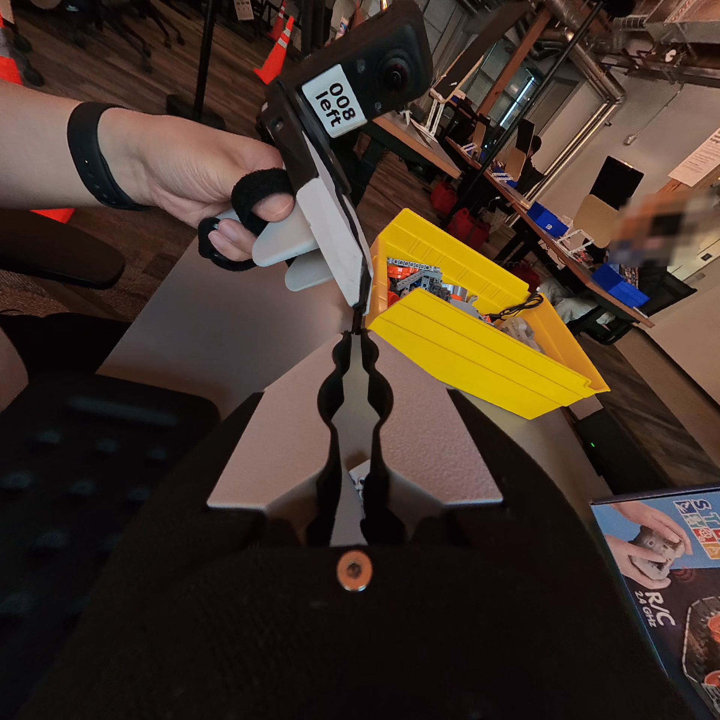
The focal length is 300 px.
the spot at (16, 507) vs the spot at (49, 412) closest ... The spot at (16, 507)
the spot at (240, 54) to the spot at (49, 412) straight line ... 596.4 centimeters
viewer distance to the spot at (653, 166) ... 472.9 centimeters
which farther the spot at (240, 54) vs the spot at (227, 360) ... The spot at (240, 54)
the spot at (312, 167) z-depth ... 15.0 centimeters
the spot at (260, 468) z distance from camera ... 7.2 centimeters
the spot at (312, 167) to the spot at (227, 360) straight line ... 16.4 centimeters
